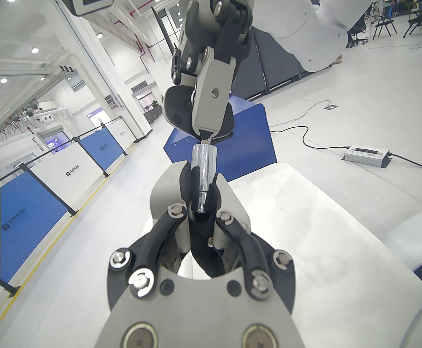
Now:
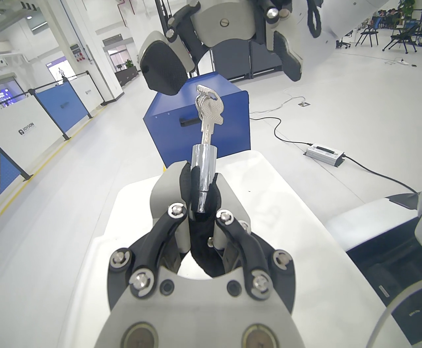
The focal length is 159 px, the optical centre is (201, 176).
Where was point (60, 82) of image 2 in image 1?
[99, 128]
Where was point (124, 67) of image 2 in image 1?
[151, 107]
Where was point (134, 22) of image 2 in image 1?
[155, 68]
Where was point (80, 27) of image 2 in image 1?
[111, 81]
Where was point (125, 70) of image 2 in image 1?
[152, 110]
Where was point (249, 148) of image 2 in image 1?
[275, 161]
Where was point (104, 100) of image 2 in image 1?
[136, 138]
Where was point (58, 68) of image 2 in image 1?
[97, 117]
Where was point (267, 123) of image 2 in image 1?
[293, 133]
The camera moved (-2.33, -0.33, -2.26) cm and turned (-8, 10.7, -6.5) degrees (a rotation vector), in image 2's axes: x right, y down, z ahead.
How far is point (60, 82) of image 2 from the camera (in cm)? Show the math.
In image 1: (99, 128)
Lens distortion: too large to triangulate
Estimated depth ~ 385.0 cm
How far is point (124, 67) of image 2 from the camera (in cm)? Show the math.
In image 1: (151, 107)
Lens distortion: too large to triangulate
Estimated depth ~ 642.0 cm
